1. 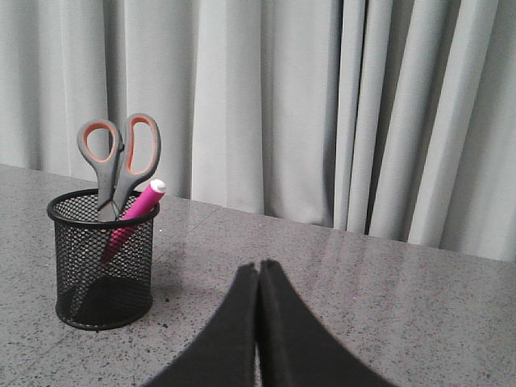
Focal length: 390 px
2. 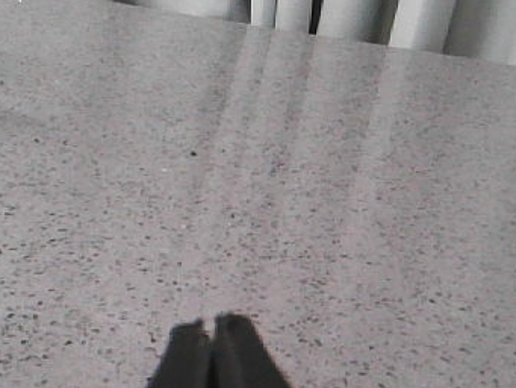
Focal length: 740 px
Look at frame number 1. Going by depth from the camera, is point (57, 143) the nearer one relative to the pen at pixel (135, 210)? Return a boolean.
False
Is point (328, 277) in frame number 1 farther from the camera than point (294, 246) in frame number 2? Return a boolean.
True
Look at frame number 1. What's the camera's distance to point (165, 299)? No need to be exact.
Roughly 38 cm
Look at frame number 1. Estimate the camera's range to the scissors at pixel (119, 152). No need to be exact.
Roughly 38 cm
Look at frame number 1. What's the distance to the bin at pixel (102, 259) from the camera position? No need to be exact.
Roughly 32 cm
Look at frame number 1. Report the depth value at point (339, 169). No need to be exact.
Roughly 61 cm
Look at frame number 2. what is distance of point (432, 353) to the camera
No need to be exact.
Roughly 26 cm
